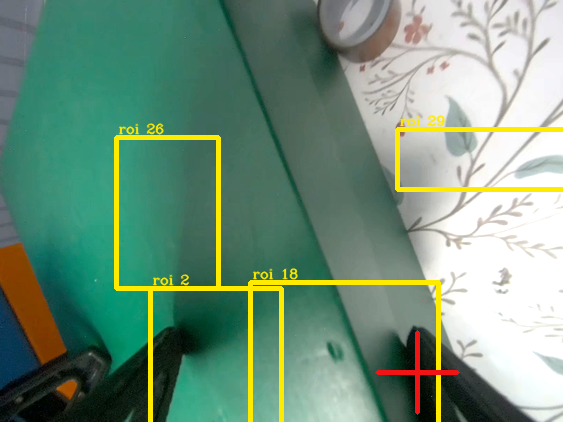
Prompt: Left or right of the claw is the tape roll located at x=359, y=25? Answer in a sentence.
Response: I'm going with right.

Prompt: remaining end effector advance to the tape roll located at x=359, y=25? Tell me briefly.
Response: Around 0.118 meters forward.

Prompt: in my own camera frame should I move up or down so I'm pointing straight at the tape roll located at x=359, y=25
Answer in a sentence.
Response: It's up.

